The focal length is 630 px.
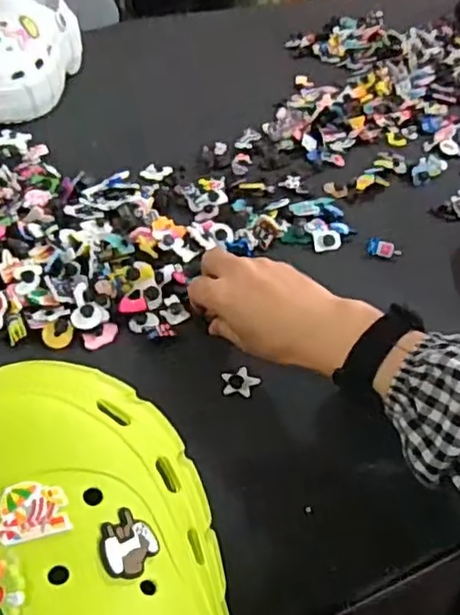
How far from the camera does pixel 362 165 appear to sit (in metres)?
0.718

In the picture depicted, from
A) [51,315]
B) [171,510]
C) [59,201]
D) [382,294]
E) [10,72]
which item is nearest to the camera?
[171,510]

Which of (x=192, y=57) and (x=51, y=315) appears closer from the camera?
(x=51, y=315)

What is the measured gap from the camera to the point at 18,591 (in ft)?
0.785

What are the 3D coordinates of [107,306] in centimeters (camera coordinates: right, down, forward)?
(-10.1, 0.0, 52.5)

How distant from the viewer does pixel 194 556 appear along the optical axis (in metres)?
0.281

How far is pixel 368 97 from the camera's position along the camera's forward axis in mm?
836

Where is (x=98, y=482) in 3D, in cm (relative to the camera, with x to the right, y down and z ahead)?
(-5.7, 7.6, 26.9)

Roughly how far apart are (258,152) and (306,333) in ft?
1.282

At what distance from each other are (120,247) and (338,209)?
0.744 feet

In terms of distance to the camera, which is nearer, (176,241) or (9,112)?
(176,241)

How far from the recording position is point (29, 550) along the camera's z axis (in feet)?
0.816

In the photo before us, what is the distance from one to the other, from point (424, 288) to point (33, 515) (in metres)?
0.423

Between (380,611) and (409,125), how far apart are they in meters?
0.570

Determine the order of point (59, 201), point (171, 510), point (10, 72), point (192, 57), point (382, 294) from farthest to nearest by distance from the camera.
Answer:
1. point (192, 57)
2. point (10, 72)
3. point (59, 201)
4. point (382, 294)
5. point (171, 510)

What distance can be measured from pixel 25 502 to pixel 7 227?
1.275 feet

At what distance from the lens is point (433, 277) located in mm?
578

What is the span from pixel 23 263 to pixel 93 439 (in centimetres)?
30.4

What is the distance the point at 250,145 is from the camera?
76.0cm

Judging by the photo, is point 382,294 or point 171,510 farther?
point 382,294

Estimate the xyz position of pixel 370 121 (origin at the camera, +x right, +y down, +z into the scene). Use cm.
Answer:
(17.2, -22.4, 80.1)

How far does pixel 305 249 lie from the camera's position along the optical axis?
609 mm

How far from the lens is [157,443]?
297mm
